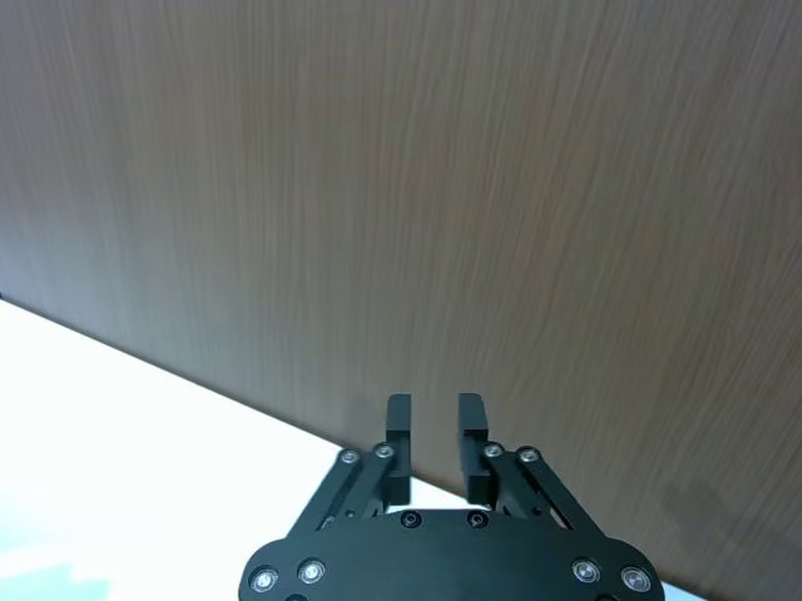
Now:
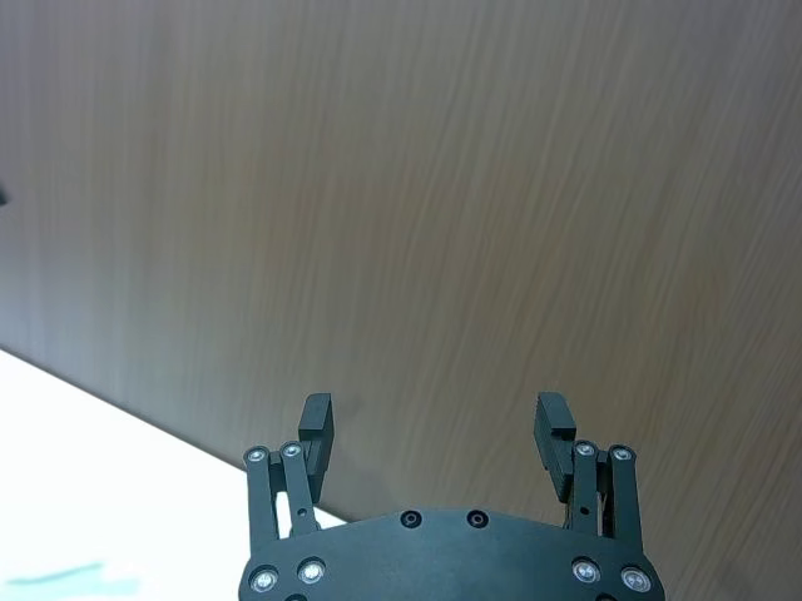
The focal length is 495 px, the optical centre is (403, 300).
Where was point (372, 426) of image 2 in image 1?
[387, 361]
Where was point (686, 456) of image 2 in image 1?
[755, 379]
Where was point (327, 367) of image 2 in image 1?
[330, 301]
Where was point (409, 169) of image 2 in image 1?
[391, 52]
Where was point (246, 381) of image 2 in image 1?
[250, 322]
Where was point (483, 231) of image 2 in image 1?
[489, 122]
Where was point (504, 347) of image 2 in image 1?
[526, 264]
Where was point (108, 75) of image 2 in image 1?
out of view
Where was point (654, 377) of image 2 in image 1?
[715, 288]
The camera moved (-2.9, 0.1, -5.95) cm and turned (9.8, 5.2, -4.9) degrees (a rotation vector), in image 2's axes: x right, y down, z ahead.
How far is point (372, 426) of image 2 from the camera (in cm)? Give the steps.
Same point in image 1: (387, 361)
Lens distortion: small
Corrected for the turn = (387, 361) rotated by (-9.8, -5.2, 4.9) degrees = (331, 447)
Shift in x = 331 − 372 = -41 px
Pixels from centre = 331 − 403 = -72 px
Depth = (focal length × move right − pixels from centre × move ahead) / shift = (495 × (-2.9) − (-72) × (-5.95)) / (-41) = (-1435.5 − 428.4) / (-41) = -1863.9 / (-41) = 45.5 cm
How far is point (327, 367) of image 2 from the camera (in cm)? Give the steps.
Same point in image 1: (330, 301)
Lens distortion: small
Corrected for the turn = (330, 301) rotated by (-9.8, -5.2, 4.9) degrees = (278, 379)
Shift in x = 278 − 327 = -49 px
Pixels from centre = 278 − 403 = -125 px
Depth = (focal length × move right − pixels from centre × move ahead) / shift = (495 × (-2.9) − (-125) × (-5.95)) / (-49) = (-1435.5 − 743.75) / (-49) = -2179.25 / (-49) = 44.5 cm
